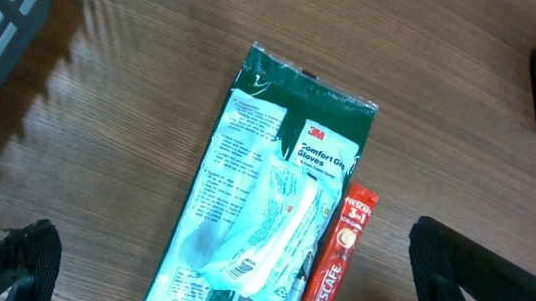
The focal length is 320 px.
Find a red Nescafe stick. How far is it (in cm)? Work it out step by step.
Location: (324, 282)
Edge pixels: (328, 242), (353, 253)
Size in the image = √((353 − 328)² + (253 − 242)²) = 27 px
True size ≈ 2.6 cm
Depth = focal length × true size ÷ size in the image = 320 × 2.6 ÷ 27 = 30.8 cm
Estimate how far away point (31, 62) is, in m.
0.272
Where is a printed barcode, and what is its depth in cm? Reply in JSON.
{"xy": [245, 267], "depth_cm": 24.0}
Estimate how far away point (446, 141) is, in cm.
34.3
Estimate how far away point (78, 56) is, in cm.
28.0
